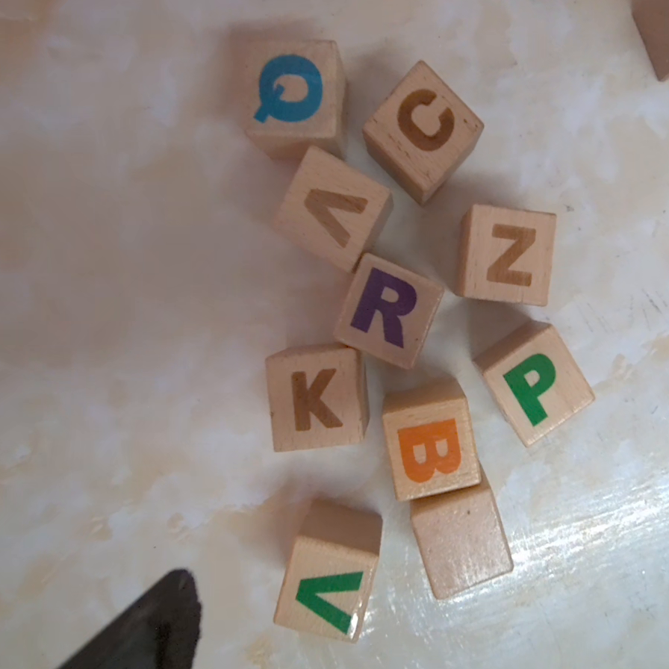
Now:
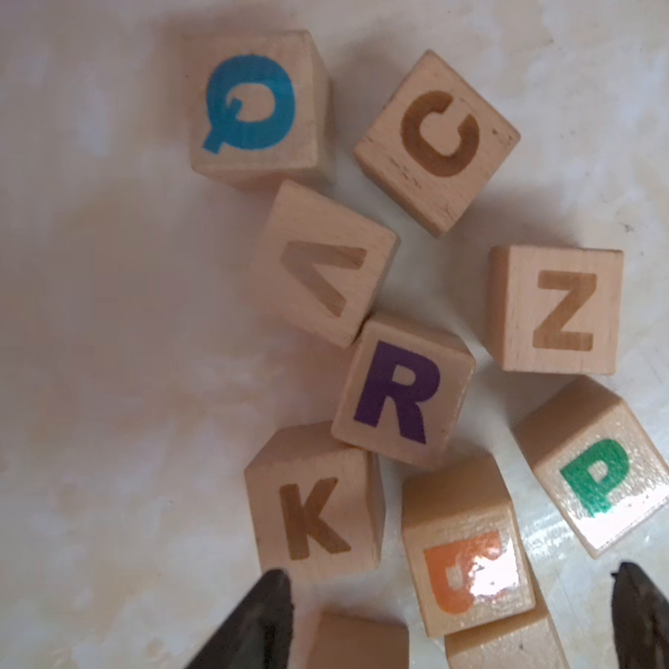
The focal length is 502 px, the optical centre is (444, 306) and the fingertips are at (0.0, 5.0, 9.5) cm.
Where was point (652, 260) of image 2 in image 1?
[587, 235]
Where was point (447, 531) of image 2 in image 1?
[416, 417]
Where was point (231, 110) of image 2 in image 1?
[276, 92]
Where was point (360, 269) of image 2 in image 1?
[362, 213]
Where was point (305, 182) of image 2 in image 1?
[326, 149]
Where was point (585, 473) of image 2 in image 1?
[522, 378]
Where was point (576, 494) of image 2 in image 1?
[515, 395]
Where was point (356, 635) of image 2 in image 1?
[340, 514]
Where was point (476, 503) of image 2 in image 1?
[440, 398]
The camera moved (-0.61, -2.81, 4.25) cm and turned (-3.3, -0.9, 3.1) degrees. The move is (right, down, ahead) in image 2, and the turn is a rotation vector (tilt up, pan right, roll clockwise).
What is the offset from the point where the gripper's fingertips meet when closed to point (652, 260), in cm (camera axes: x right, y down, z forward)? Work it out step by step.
Match in image 1: (587, 235)
Lens distortion: small
Without the rotation = (587, 235) rotated by (3.3, 0.9, -3.1) degrees = (592, 197)
Disparity in y = 197 - 260 = -63 px
Pixels from centre = 197 - 306 = -109 px
Depth = (focal length * move down - pixels from centre * move ahead) / disparity = (502 * (-2.81) - (-109) * 4.25) / (-63) = (-1410.62 - (-463.25)) / (-63) = -947.37 / (-63) = 15.0 cm
Right of the camera = (x - centre x) * depth / focal length = (652 - 444) * 15.0 / 502 = 6.2 cm
Down from the camera = (y - centre y) * depth / focal length = (260 - 306) * 15.0 / 502 = -1.4 cm
From the fingertips = (right, down, depth) - fingertips = (6.2, -1.4, 15.0) - (0.0, 5.0, 9.5) = (6.2, -6.4, 5.5) cm
Between the fingers? no
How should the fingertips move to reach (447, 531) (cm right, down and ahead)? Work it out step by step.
Match in image 1: (416, 417)
Lens distortion: small
Without the rotation = (416, 417) rotated by (3.3, 0.9, -3.1) degrees = (429, 388)
Disparity in y = 388 - 531 = -143 px
Pixels from centre = 388 - 306 = 82 px
Depth = (focal length * move down - pixels from centre * move ahead) / disparity = (502 * (-2.81) - 82 * 4.25) / (-143) = (-1410.62 - 348.5) / (-143) = -1759.12 / (-143) = 12.3 cm
Right of the camera ~ 0.1 cm
Down from the camera ~ 5.2 cm
From the fingertips = (right, down, depth) - fingertips = (0.1, 5.2, 12.3) - (0.0, 5.0, 9.5) = (0.1, 0.2, 2.8) cm
Between the fingers? no
